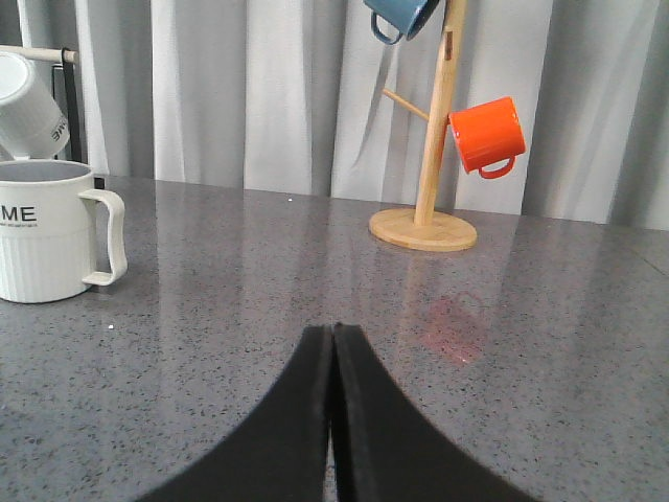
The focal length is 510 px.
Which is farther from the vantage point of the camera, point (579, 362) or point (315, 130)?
point (315, 130)

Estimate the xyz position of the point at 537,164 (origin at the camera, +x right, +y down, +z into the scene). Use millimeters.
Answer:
(298, -107, 747)

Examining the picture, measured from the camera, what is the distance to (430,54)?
2.296 feet

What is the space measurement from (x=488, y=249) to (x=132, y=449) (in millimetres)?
451

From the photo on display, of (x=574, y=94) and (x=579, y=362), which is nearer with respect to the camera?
(x=579, y=362)

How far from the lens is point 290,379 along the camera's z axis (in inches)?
3.46

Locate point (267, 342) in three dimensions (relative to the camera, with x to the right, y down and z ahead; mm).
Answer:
(-47, 76, 376)

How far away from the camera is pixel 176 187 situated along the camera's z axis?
0.742 m

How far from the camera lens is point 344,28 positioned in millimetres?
723

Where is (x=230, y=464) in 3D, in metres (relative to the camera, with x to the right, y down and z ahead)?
(-0.012, 0.028, 0.063)

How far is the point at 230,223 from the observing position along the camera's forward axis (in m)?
0.620

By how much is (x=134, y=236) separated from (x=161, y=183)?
0.228 meters

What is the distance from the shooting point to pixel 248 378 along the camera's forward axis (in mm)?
334

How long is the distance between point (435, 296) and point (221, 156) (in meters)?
0.455

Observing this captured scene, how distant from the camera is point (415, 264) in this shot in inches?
21.26

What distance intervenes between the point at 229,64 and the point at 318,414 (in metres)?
0.747

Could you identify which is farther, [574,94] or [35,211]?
[574,94]

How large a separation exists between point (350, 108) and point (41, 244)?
46.1 centimetres

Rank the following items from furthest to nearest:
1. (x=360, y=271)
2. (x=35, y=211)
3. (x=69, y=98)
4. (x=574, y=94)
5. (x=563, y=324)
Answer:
(x=574, y=94) > (x=69, y=98) > (x=360, y=271) > (x=563, y=324) > (x=35, y=211)

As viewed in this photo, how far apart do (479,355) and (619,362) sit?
0.348 ft

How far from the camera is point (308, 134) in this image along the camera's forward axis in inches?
29.53

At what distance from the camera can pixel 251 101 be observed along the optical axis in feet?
2.457

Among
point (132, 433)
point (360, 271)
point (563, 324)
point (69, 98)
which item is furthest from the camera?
point (69, 98)
